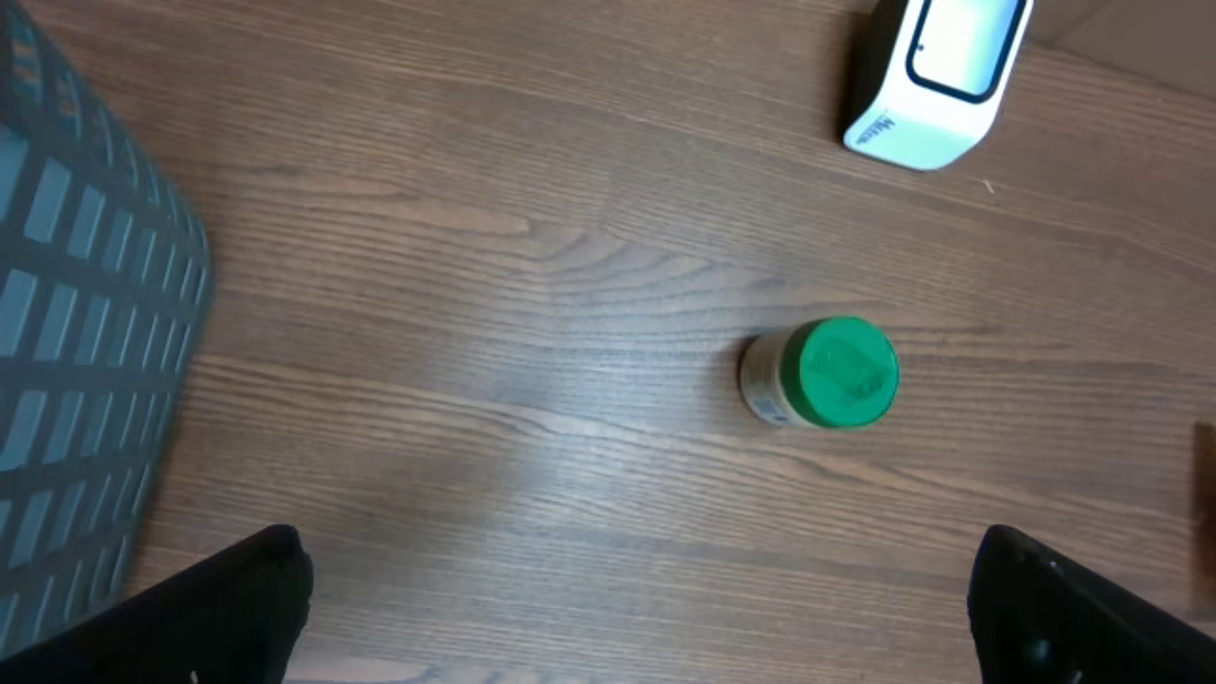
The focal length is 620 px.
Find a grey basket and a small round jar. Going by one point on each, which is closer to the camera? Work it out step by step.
Grey basket: pixel (103, 240), depth ≈ 22.4 cm
Small round jar: pixel (821, 367), depth ≈ 35.3 cm
Depths: 22.4 < 35.3
Answer: grey basket
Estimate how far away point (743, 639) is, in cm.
41.4
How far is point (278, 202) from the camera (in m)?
0.38
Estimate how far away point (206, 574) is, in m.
0.07
